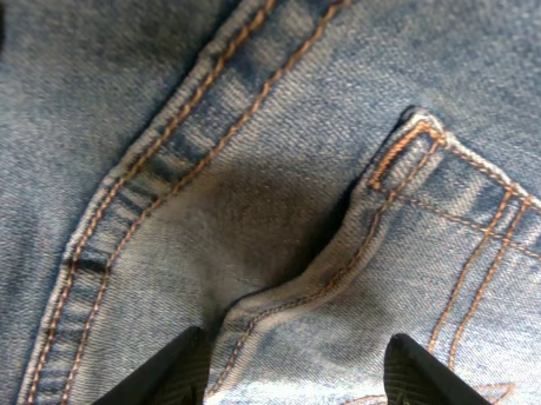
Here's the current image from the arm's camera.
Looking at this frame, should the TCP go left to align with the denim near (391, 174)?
nope

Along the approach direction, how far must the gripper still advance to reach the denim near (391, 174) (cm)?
about 2 cm

